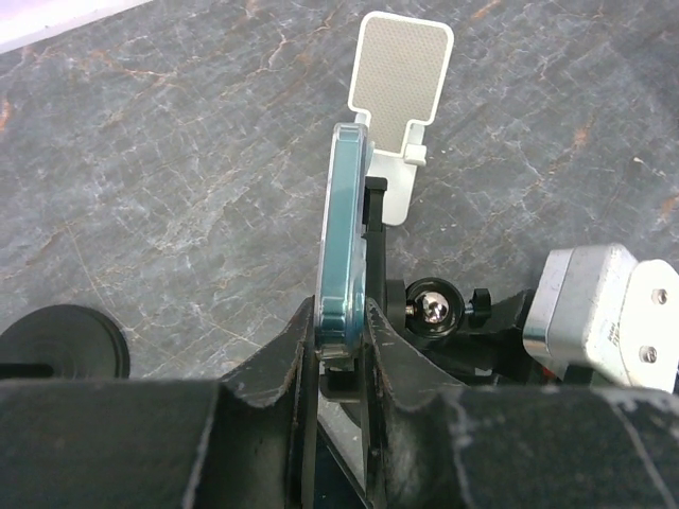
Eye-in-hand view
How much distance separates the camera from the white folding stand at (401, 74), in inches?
About 11.7 inches.
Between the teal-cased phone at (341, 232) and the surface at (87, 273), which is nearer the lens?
The teal-cased phone at (341, 232) is closer.
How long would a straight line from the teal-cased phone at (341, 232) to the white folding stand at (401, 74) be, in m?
That's roughly 0.216 metres.
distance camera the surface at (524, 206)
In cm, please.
It's about 37.8 centimetres away.
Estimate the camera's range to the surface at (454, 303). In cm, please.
About 21.4 centimetres from the camera.
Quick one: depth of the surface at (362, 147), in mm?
The surface at (362, 147) sits about 137 millimetres away.
